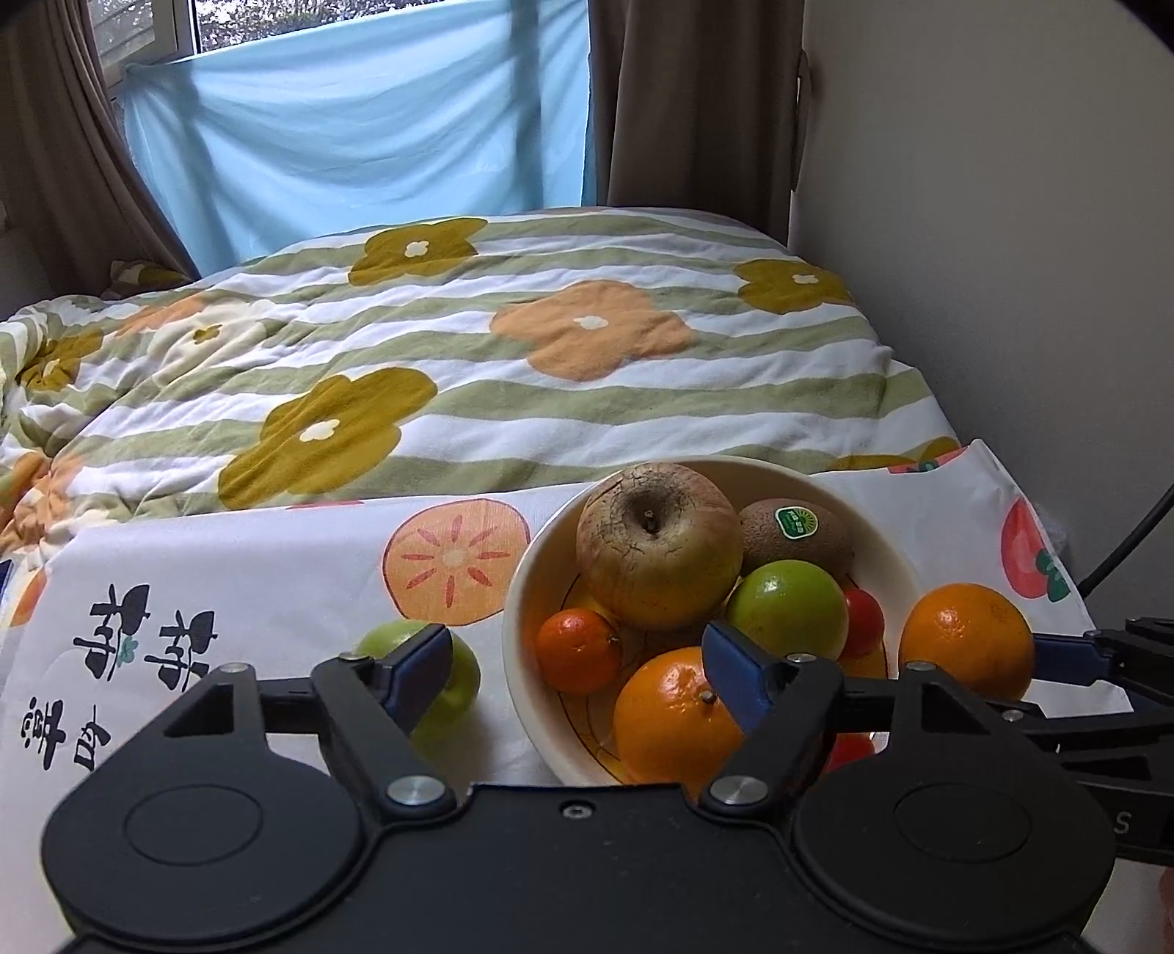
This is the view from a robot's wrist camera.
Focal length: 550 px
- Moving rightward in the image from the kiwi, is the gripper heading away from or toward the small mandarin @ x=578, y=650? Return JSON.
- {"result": "away from"}
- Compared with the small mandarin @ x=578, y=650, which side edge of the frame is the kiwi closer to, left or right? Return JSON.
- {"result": "right"}
